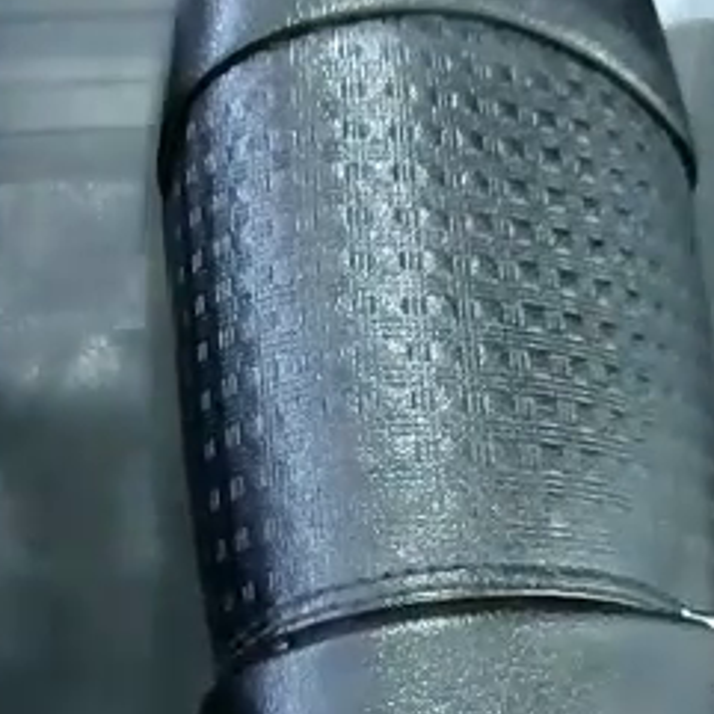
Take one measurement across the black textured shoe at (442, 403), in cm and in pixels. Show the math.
Physical size ≈ 6.4 cm
Edges: (185, 426), (708, 381)
Apparent size = √((708 − 185)² + (426 − 381)²) = 525 px
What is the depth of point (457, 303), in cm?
11.2
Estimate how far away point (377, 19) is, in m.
0.12
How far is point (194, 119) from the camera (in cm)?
13.1
